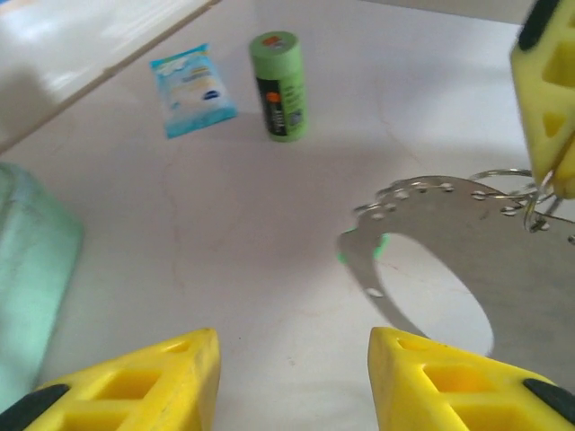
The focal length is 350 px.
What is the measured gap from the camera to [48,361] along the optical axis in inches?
11.40

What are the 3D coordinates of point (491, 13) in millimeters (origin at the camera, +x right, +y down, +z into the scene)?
(310, -307, 531)

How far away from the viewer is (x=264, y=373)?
26.5 cm

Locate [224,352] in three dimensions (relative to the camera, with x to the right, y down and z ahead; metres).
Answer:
(-0.050, 0.108, 0.278)

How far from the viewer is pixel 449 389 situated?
0.239 feet

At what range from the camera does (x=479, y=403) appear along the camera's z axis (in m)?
0.059

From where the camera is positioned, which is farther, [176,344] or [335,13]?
[335,13]

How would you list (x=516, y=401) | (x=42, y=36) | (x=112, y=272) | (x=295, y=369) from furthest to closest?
1. (x=42, y=36)
2. (x=112, y=272)
3. (x=295, y=369)
4. (x=516, y=401)

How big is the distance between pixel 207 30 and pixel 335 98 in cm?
30.3

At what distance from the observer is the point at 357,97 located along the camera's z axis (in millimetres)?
445

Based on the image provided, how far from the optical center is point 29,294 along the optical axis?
281 mm

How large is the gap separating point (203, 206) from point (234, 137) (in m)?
0.106

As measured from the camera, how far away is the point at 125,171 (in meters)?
0.416

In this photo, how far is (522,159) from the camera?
13.94 inches

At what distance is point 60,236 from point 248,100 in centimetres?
27.5

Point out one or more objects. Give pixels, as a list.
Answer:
- keyring (504, 261)

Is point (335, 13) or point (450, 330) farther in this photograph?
point (335, 13)

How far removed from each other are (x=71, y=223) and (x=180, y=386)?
34.3 cm
